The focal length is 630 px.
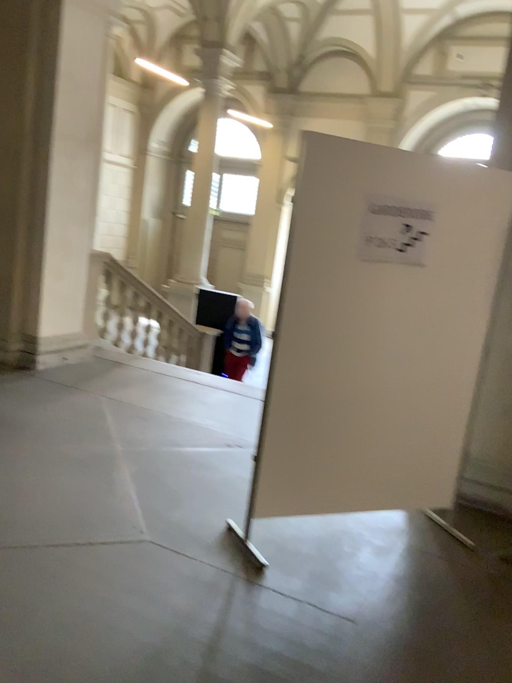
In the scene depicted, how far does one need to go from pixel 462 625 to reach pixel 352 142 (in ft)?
6.96

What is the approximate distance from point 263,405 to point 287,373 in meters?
0.19

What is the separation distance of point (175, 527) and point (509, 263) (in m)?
2.39

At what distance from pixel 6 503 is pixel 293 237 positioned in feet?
6.30

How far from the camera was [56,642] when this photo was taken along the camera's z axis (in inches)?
86.5

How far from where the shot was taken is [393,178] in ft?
9.52

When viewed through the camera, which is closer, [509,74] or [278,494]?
[278,494]

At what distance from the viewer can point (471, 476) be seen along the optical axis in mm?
3932

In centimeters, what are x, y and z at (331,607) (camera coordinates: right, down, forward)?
(32, 111, 263)

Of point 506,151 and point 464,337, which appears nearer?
point 464,337

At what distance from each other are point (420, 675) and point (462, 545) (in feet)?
3.93

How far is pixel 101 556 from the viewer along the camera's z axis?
9.08ft

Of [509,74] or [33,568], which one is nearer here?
[33,568]

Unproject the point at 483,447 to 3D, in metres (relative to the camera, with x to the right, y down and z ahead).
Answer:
(1.41, 0.66, 3.92)

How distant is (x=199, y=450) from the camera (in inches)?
167

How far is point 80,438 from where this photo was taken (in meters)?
4.15

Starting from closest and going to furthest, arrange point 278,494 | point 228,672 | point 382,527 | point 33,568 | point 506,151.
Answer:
point 228,672
point 33,568
point 278,494
point 382,527
point 506,151

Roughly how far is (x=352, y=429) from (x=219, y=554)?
2.87 feet

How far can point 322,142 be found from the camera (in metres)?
2.78

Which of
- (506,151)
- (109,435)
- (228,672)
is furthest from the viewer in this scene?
(109,435)

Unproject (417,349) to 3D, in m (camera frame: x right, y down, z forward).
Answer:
(0.81, 0.04, 3.16)

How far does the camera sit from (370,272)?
2.97 m

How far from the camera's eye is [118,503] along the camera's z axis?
3295 mm
